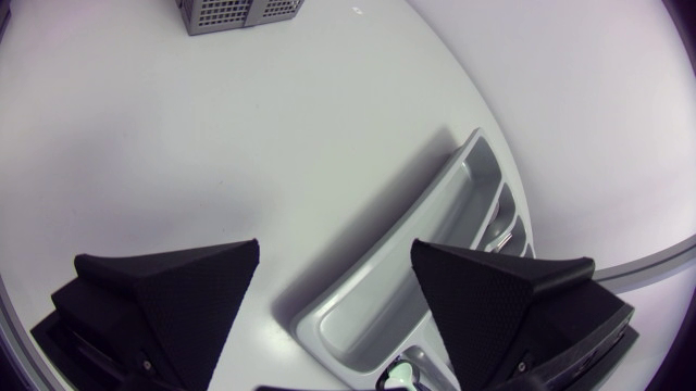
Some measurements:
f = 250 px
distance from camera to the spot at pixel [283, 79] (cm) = 24
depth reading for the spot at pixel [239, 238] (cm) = 18
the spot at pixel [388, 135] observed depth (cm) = 29
